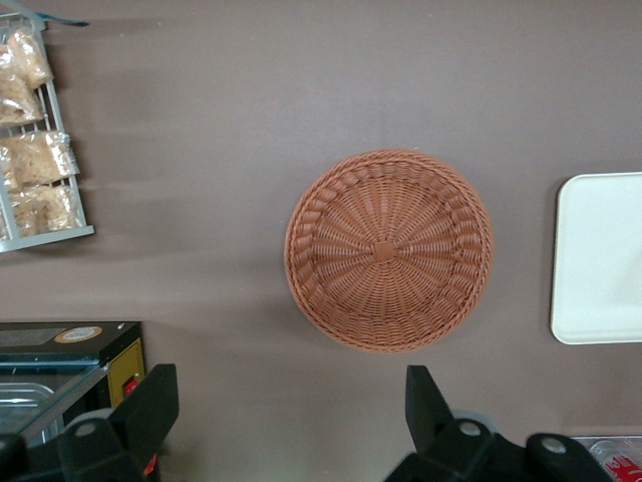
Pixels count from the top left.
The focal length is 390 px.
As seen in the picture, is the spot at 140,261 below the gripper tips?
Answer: no
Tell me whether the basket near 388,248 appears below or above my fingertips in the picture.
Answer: above
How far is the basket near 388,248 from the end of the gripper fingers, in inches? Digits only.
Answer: 17.4
